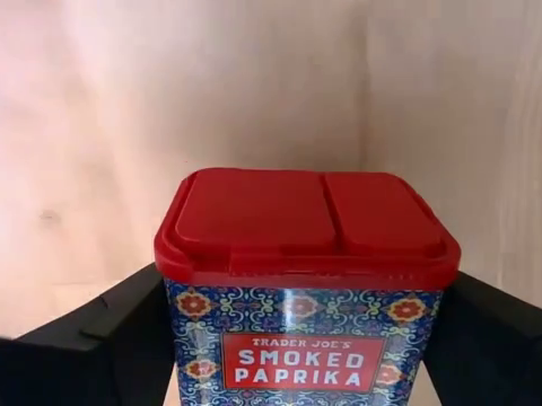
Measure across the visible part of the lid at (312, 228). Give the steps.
Actual span ≈ 6.2 cm
Edge pixels: (162, 225), (447, 232)
Apparent span = √((447 - 162)² + (232 - 225)²) = 285 px
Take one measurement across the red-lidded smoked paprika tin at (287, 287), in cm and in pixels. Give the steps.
Actual span ≈ 5.6 cm
Edge pixels: (167, 287), (445, 287)
Apparent span = 445 - 167 = 278 px
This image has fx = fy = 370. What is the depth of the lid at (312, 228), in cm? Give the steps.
Depth = focal length × actual span / apparent span = 370 × 6.2 / 285 = 8.0 cm
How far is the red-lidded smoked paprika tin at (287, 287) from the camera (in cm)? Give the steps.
Depth = focal length × actual span / apparent span = 370 × 5.6 / 278 = 7.5 cm
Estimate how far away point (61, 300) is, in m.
0.174
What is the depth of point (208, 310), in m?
0.076
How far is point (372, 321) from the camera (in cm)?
7.7
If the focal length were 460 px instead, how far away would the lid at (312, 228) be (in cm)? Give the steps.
Depth = focal length × actual span / apparent span = 460 × 6.2 / 285 = 10.0 cm
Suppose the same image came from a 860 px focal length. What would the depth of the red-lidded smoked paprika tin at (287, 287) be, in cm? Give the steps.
Depth = focal length × actual span / apparent span = 860 × 5.6 / 278 = 17.3 cm
